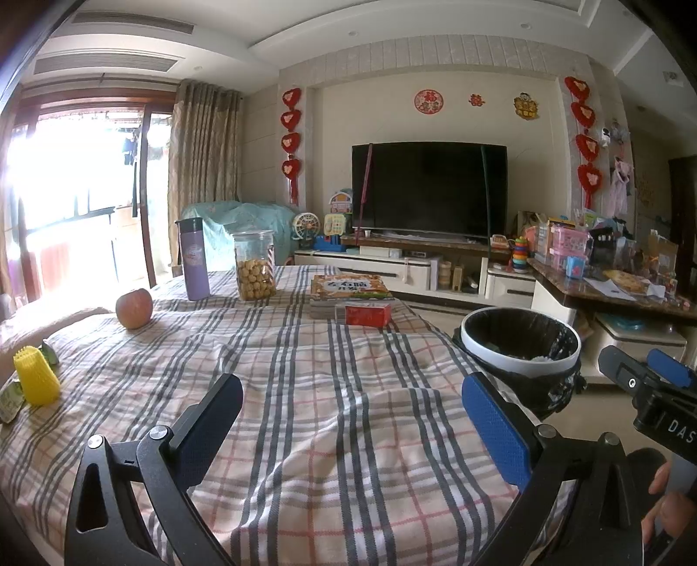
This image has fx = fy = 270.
Q: What's the depth to the surface at [389, 341] in cm?
A: Looks like 37.7 cm.
Q: Depth of the surface at [411, 483] from the viewer in cm?
A: I'd estimate 16.7 cm.
Q: Depth reading at the surface at [561, 369] in cm?
A: Roughly 25.6 cm from the viewpoint.
